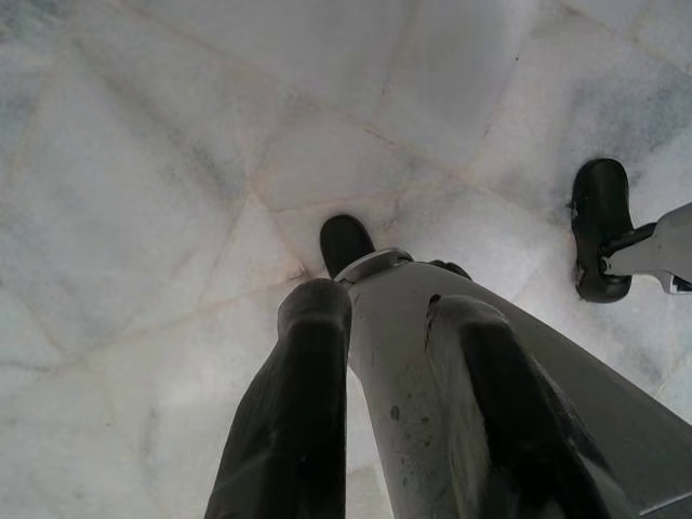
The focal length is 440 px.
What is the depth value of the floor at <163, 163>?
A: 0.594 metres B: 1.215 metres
A

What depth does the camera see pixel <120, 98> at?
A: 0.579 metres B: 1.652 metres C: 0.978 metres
A

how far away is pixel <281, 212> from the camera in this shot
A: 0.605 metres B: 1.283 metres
A

